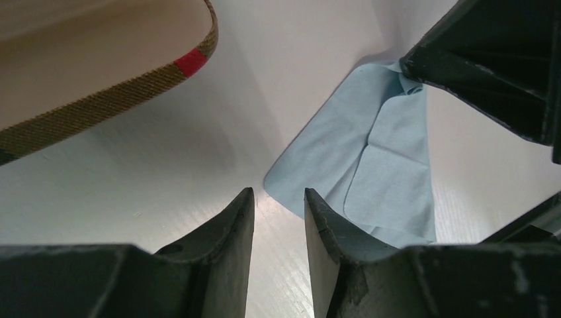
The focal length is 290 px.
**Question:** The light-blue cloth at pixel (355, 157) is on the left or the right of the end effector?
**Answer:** Compared with the jaws, the light-blue cloth at pixel (355, 157) is off to the right.

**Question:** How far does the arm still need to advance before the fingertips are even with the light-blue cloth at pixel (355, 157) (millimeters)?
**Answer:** The forward distance from the fingertips along the gripper's axis to the light-blue cloth at pixel (355, 157) is 33 millimeters.

